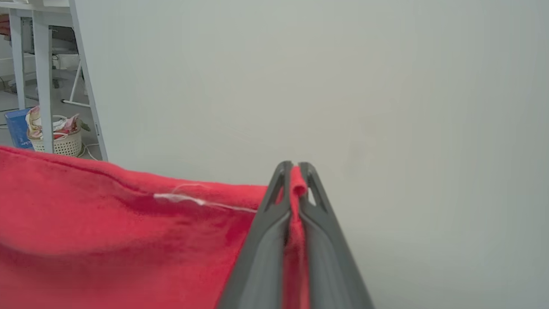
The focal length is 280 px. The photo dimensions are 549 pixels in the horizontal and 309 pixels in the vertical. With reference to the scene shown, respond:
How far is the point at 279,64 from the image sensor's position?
0.485 metres

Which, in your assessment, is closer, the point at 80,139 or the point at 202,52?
the point at 202,52

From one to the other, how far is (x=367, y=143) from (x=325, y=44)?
0.588 ft

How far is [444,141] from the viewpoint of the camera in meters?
0.412

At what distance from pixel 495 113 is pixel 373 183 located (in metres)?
0.212

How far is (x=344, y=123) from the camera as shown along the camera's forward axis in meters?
0.473

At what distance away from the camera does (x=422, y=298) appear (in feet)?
1.767

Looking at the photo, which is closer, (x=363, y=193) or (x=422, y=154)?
(x=422, y=154)

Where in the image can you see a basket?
(55,137)

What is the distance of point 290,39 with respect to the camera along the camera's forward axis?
1.506 ft

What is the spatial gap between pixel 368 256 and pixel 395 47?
0.402 metres

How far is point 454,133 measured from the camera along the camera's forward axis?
40.2cm

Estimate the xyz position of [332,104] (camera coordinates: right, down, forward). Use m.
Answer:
(0.100, -0.086, 0.470)

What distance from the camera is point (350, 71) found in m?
0.435

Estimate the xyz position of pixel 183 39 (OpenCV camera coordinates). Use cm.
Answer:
(-18.6, -23.5, 55.8)

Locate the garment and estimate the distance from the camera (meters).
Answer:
(68, 224), 0.198 meters

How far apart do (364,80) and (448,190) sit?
225mm

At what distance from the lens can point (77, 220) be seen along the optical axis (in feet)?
0.653

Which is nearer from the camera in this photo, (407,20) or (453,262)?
(407,20)
